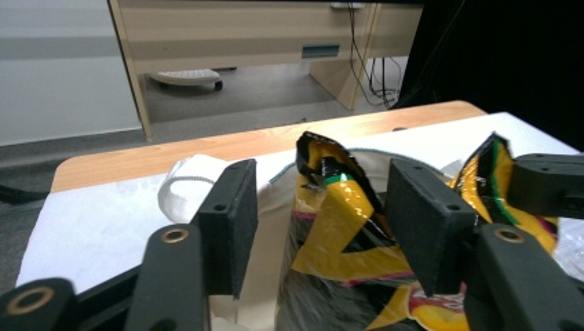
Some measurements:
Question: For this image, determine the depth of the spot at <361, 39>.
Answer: 157.0 cm

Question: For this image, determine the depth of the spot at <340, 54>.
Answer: 159.1 cm

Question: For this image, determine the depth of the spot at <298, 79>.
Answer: 212.9 cm

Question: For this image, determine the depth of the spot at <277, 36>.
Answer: 139.8 cm

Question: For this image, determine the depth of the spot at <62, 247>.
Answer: 28.9 cm

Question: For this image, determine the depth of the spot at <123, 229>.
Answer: 31.1 cm

